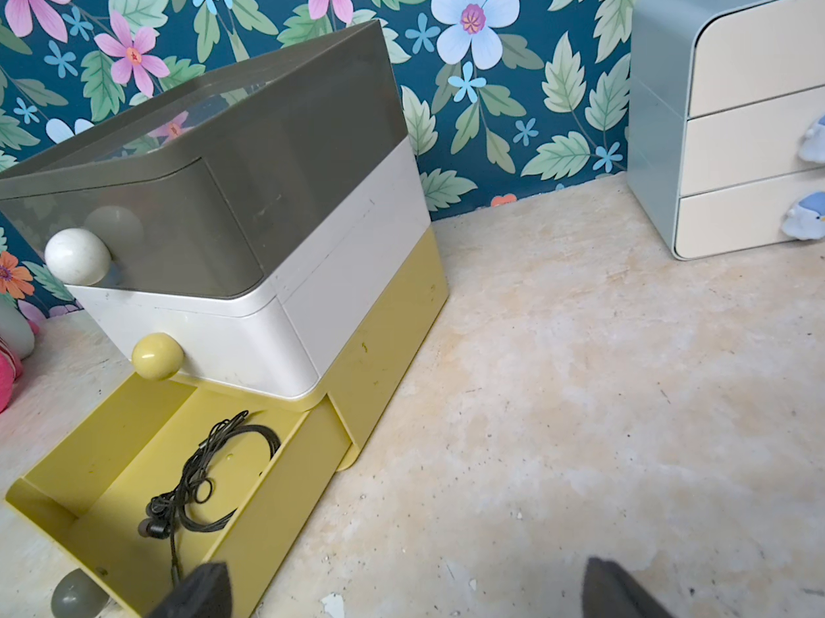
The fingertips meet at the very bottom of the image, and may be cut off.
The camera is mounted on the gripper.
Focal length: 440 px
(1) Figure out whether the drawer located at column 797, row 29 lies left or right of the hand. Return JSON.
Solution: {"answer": "right"}
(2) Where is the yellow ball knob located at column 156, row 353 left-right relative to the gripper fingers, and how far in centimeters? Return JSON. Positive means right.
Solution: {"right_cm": -14.9}
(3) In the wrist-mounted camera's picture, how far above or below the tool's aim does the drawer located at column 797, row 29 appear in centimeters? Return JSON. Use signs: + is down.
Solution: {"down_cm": -12.2}
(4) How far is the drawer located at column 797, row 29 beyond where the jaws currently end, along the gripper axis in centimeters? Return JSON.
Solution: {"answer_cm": 25.5}
